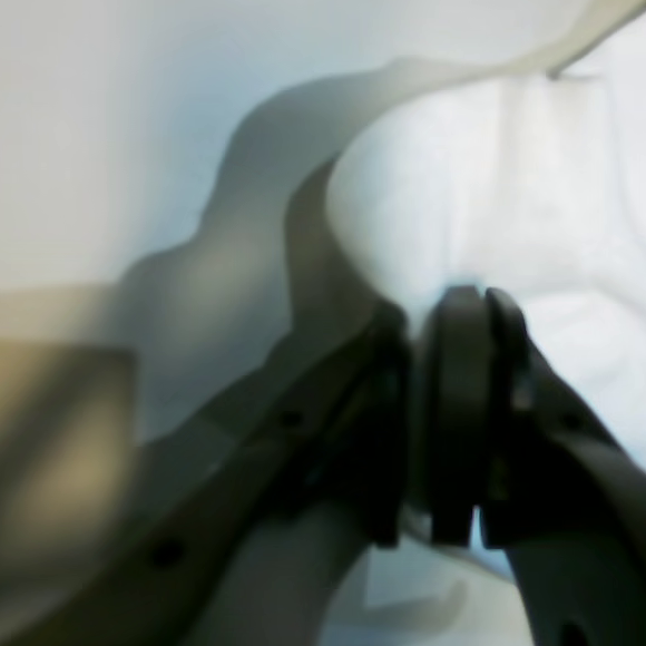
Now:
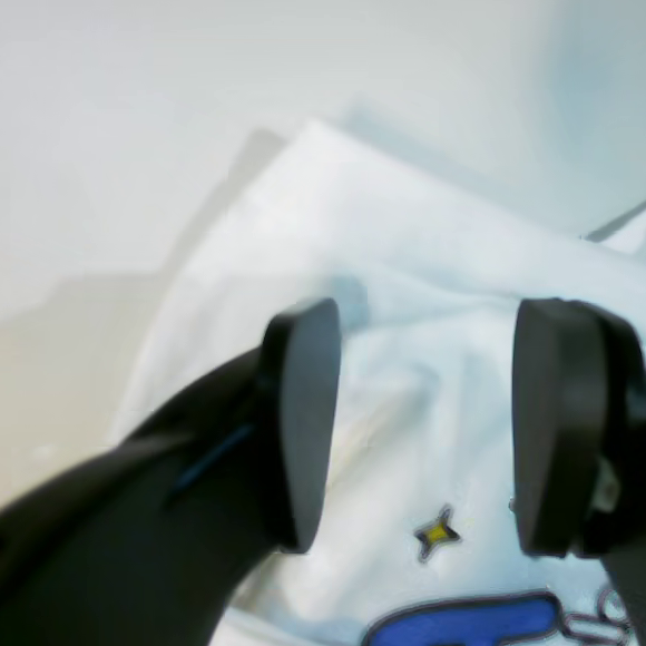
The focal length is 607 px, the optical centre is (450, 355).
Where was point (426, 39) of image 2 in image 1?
out of view
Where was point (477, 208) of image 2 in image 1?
out of view
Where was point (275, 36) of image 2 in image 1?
out of view
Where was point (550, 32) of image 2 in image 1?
out of view
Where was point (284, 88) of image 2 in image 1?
out of view
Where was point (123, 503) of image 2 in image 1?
on the gripper
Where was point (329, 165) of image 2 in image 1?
out of view
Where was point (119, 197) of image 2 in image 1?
out of view
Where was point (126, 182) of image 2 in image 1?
out of view
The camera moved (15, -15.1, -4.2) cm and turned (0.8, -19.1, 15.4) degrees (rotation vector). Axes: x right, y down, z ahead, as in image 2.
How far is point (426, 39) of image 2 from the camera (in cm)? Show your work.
Same point in image 1: out of view, so can't triangulate
Depth ~ 19.3 cm
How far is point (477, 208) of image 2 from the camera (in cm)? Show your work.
Same point in image 1: out of view, so can't triangulate
Depth ~ 19.4 cm
